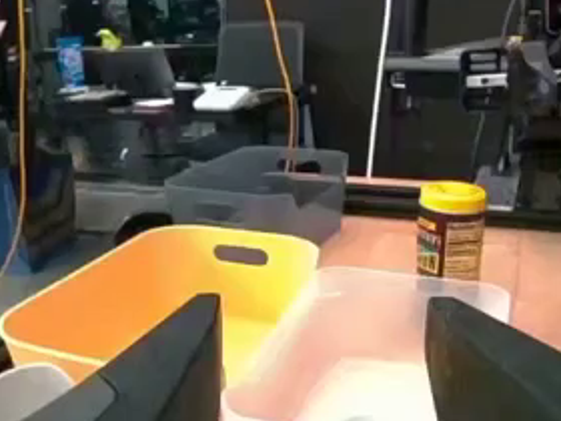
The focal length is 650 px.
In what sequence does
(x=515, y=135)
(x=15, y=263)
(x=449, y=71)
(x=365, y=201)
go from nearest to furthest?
(x=515, y=135) < (x=365, y=201) < (x=449, y=71) < (x=15, y=263)

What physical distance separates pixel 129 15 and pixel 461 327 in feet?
13.070

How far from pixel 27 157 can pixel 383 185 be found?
225.0cm

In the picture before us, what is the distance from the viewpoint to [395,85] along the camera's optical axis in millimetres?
1179

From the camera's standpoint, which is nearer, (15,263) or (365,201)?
(365,201)

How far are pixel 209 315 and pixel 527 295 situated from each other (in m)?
0.529

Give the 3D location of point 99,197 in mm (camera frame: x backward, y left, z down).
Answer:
(-3599, 1019, -73)

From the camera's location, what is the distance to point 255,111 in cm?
237.8

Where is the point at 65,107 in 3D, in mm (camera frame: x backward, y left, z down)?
(-2493, 840, -402)

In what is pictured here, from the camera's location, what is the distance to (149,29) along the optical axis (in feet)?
12.546

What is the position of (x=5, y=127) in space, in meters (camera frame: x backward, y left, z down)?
(-2.636, 1.143, -0.345)

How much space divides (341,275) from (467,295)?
8.4 cm

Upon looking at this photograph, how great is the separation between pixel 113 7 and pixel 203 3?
1.753 feet

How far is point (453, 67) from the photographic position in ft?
3.633

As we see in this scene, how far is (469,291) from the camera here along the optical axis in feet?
1.412

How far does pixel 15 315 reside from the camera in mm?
380

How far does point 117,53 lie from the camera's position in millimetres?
2508

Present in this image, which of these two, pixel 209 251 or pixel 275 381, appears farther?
pixel 209 251

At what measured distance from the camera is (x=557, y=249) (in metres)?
0.671

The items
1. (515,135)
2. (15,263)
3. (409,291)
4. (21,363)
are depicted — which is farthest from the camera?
(15,263)

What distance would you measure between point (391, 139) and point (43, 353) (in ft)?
3.325

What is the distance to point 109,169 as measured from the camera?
3.741 metres

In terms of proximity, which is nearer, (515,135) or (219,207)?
(219,207)
